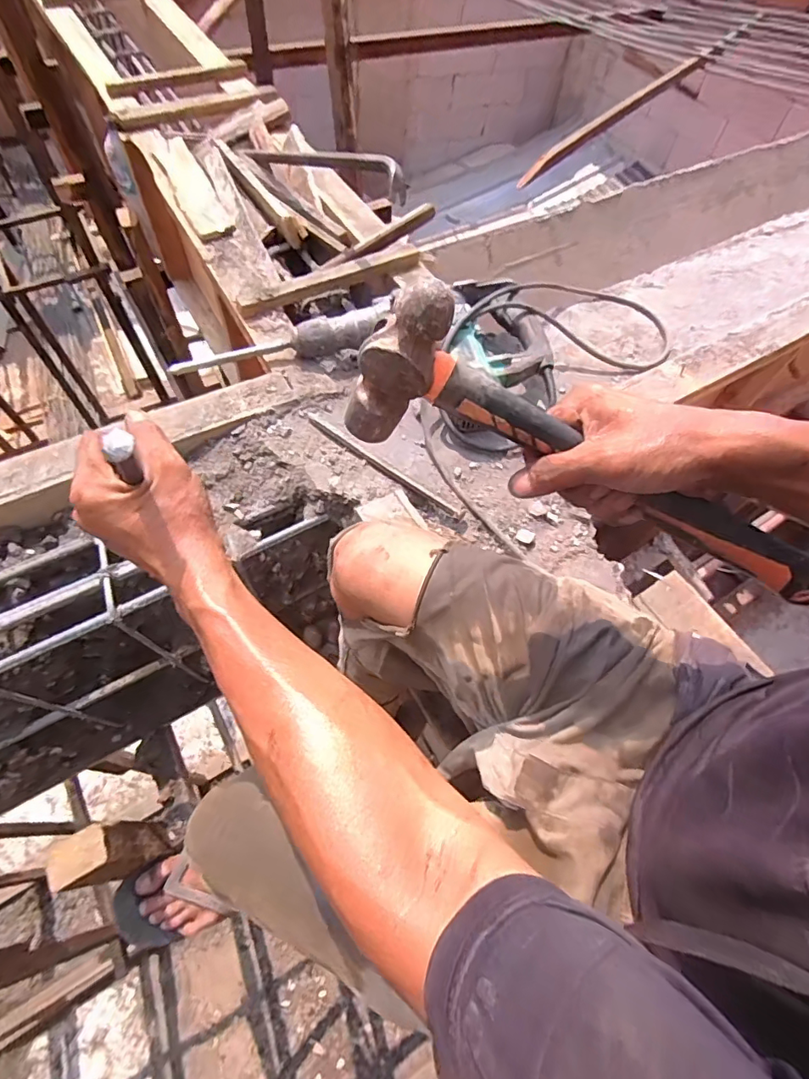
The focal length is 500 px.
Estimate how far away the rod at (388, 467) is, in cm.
68.6
